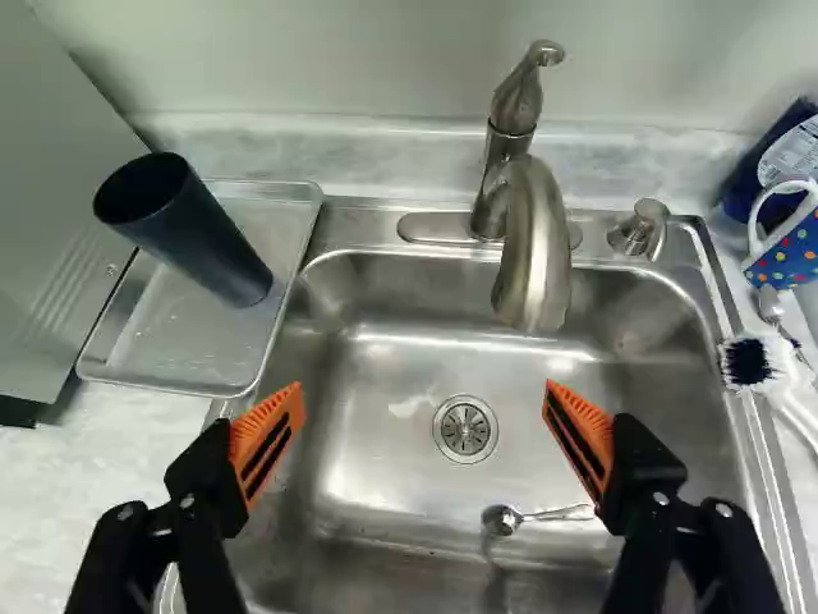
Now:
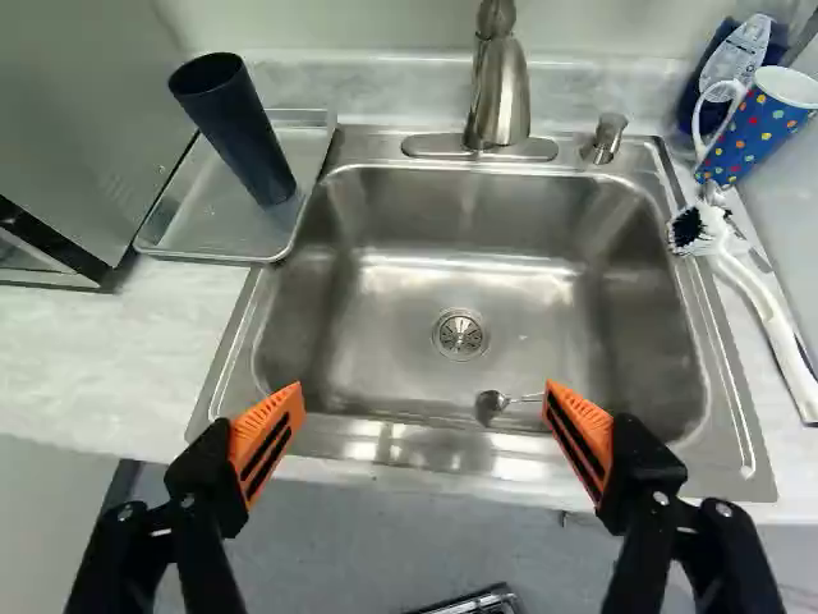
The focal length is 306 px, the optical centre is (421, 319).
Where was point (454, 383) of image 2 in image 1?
[458, 492]
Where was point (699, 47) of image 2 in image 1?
[760, 125]
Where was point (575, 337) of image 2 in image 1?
hidden
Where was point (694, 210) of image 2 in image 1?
[757, 343]
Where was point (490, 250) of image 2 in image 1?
[499, 329]
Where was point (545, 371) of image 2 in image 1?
[561, 477]
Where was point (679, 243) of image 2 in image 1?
[735, 379]
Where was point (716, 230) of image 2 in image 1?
[784, 374]
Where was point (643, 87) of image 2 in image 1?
[686, 164]
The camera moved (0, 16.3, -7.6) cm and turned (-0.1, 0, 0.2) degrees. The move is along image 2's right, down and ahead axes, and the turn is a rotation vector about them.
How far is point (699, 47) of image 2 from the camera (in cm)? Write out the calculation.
Same point in image 1: (760, 125)
Lens distortion: too large to triangulate
Estimated depth ≈ 44.3 cm
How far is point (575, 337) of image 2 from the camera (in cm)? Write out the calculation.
Same point in image 1: hidden, so can't triangulate
Estimated depth ≈ 58.5 cm
